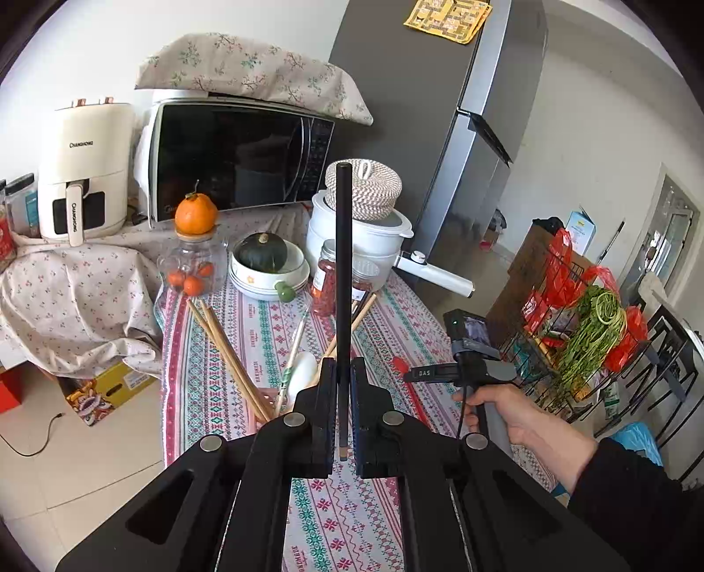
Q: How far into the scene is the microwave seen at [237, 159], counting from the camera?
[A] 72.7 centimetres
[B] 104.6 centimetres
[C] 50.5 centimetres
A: [C]
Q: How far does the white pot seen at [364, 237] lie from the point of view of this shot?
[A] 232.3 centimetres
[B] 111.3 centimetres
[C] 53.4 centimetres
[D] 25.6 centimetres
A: [C]
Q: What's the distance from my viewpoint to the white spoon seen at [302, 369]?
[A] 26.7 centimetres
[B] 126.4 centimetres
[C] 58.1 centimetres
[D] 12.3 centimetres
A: [A]
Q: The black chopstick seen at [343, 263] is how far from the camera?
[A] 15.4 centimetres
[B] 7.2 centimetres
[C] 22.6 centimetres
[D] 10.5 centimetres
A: [D]
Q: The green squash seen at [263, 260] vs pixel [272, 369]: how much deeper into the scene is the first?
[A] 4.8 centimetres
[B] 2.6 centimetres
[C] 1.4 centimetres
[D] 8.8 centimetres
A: [D]
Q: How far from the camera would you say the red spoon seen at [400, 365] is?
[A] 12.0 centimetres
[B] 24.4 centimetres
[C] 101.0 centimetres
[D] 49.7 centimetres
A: [D]
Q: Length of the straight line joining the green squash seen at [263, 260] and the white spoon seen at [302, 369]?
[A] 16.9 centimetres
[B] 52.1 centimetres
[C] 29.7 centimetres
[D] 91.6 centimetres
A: [C]
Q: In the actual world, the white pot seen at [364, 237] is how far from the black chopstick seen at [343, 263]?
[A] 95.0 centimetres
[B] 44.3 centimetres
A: [B]
